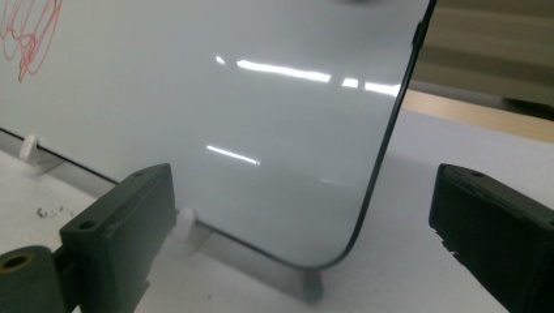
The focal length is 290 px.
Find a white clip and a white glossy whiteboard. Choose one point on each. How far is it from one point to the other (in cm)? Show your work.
White clip: at (37, 158), depth ≈ 24.7 cm
White glossy whiteboard: at (239, 89), depth ≈ 17.8 cm
Gap across the image ≈ 19.2 cm
Depth gap = 24.7 - 17.8 = 6.9 cm
Distance = sqrt(gap across the image^2 + depth gap^2) = sqrt(19.2^2 + 6.9^2) = 20.4 cm
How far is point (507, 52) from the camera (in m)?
1.152
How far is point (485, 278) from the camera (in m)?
0.073
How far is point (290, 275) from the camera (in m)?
0.188
